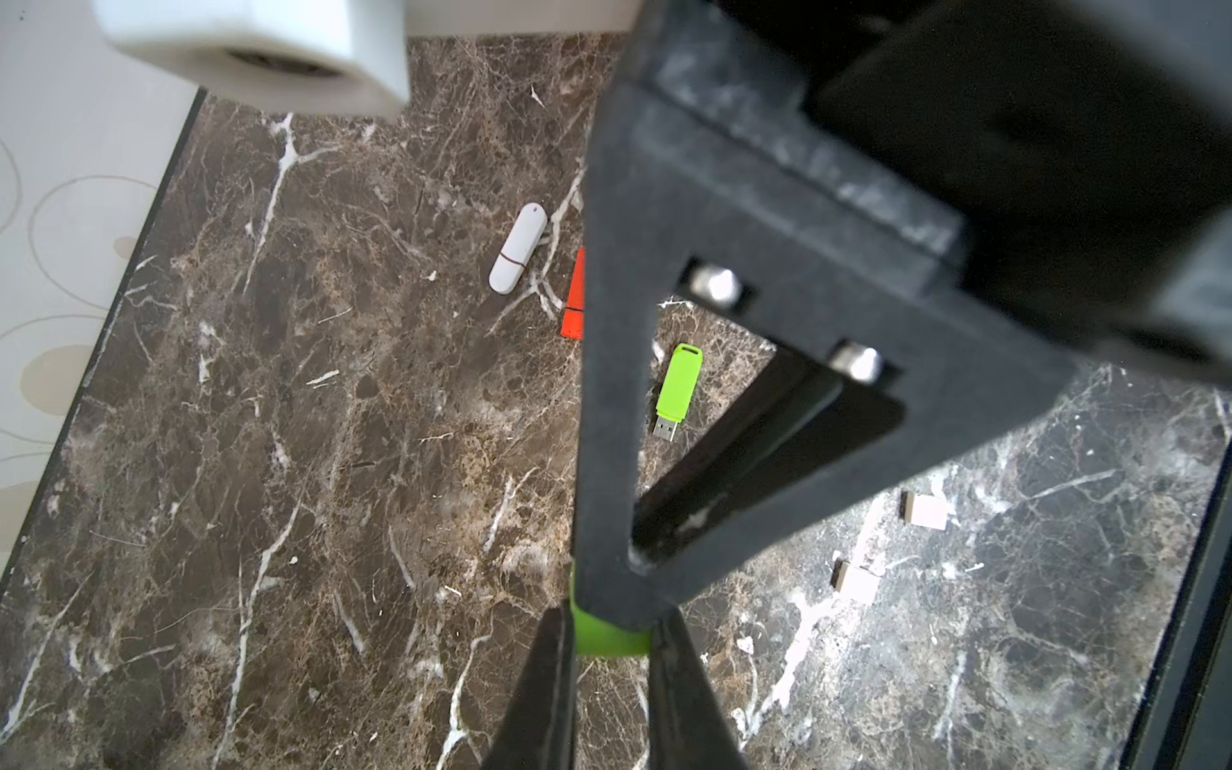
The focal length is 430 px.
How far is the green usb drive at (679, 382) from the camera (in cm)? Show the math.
Actual span ≈ 5.5 cm
Edge pixels: (662, 437), (692, 346)
Apparent span = √((692 − 662)² + (437 − 346)²) = 96 px
Distance = focal length × actual span / apparent span = 430 × 5.5 / 96 = 24.6 cm
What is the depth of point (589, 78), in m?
0.294
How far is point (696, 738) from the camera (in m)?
0.061
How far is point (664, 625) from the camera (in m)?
0.086
